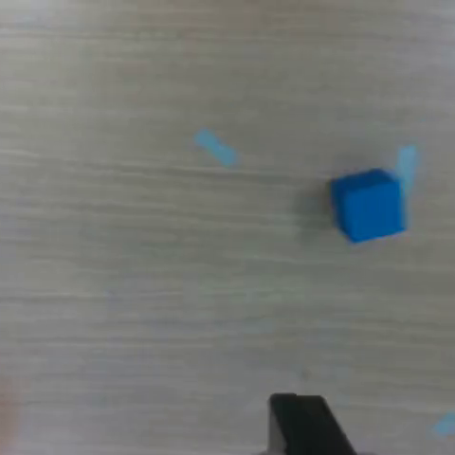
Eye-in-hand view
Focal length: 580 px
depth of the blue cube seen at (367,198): 26.2 cm
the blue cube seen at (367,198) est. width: 3.1 cm
